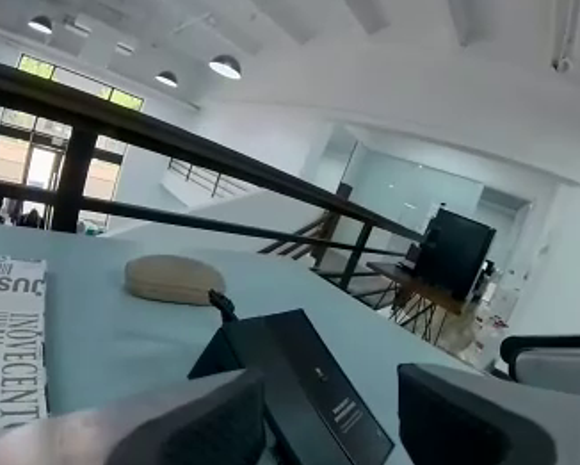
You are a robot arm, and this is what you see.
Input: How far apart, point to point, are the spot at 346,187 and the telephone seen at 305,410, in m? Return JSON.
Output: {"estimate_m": 3.5}
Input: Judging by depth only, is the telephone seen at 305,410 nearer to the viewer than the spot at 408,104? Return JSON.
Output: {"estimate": true}
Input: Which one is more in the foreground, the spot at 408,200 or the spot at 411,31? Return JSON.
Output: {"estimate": "spot at 411,31"}
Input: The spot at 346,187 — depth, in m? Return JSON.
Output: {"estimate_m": 3.6}
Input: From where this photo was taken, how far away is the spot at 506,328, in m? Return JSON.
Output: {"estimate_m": 2.3}
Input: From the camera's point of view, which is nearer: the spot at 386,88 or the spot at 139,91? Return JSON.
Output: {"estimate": "spot at 386,88"}
